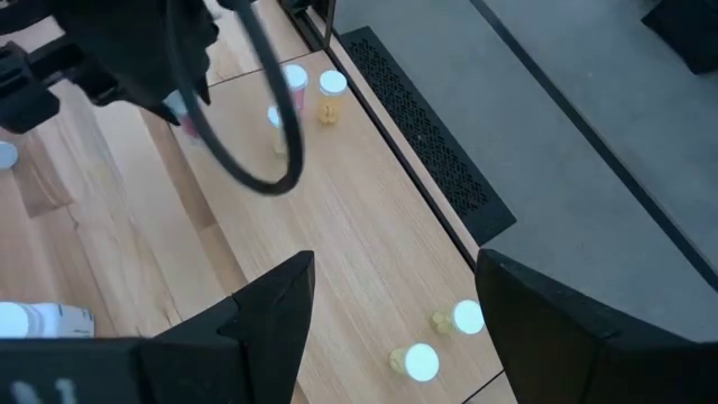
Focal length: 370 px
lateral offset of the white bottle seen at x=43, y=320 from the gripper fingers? left: 25.2 centimeters
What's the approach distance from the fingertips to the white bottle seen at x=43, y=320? approximately 12.7 centimeters
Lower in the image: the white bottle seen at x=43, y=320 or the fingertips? the white bottle seen at x=43, y=320
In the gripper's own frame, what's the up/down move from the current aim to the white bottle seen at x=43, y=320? down: 12.1 centimeters
